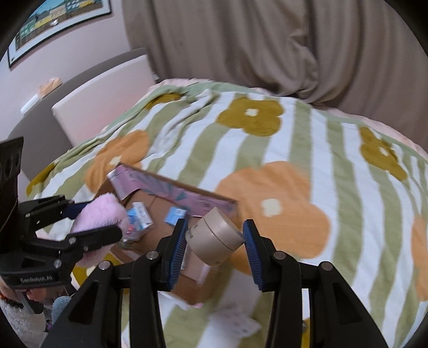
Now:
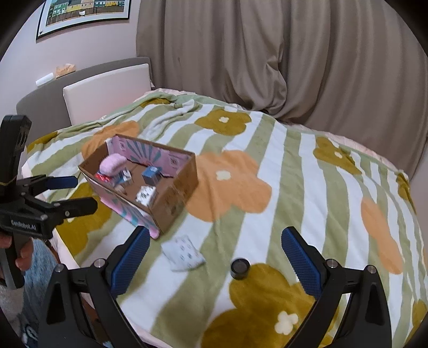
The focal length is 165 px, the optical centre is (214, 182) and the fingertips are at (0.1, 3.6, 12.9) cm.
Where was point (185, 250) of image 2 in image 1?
[239, 326]
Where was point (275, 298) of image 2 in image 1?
out of view
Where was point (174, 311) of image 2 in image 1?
out of view
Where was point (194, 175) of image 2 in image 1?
[236, 219]
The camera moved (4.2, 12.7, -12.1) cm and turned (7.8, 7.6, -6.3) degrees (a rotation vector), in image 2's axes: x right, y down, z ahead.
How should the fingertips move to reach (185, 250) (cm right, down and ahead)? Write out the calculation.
Match in image 1: (239, 326)
Lens distortion: too large to triangulate
Estimated depth ≈ 27.4 cm
Right of the camera ≈ -5.1 cm
Down from the camera ≈ 12.0 cm
From the fingertips = (right, down, depth) − fingertips = (-5.1, 12.0, 27.4) − (0.1, 3.6, 12.9) = (-5.2, 8.4, 14.5) cm
Is that point where the fingertips would close? no
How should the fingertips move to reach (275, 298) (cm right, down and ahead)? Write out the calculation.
Match in image 1: out of view, so can't triangulate
Estimated depth ≈ 21.1 cm
Right of the camera ≈ 10.3 cm
Down from the camera ≈ 19.3 cm
From the fingertips = (right, down, depth) − fingertips = (10.3, 19.3, 21.1) − (0.1, 3.6, 12.9) = (10.2, 15.7, 8.2) cm
Is that point where the fingertips would close? no
